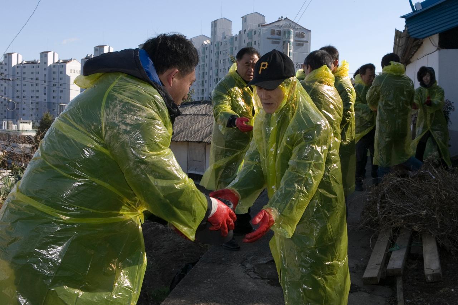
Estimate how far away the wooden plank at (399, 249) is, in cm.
352.5
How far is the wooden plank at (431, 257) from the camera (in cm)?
325.3
